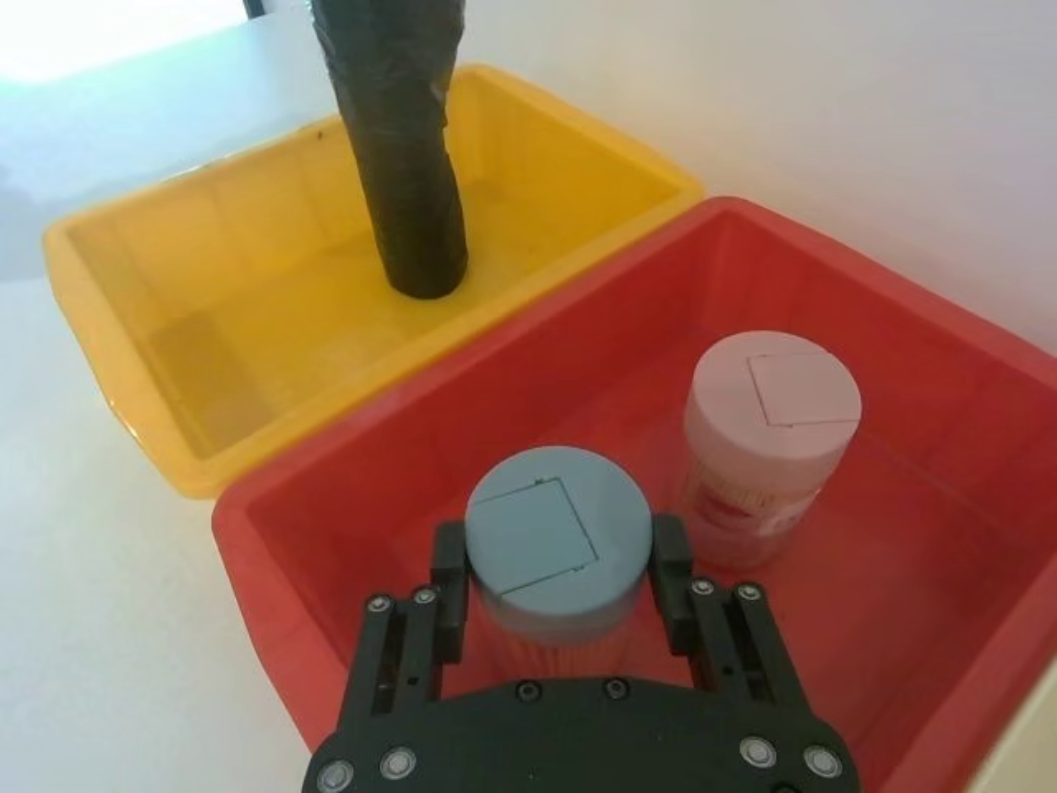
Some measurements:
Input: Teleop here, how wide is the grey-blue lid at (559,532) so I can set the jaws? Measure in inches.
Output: Around 1.8 in
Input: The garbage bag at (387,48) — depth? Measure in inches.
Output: Around 9.5 in
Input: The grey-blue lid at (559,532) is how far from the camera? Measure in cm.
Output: Around 16.3 cm
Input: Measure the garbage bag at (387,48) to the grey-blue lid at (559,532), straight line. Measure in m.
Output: Around 0.192 m
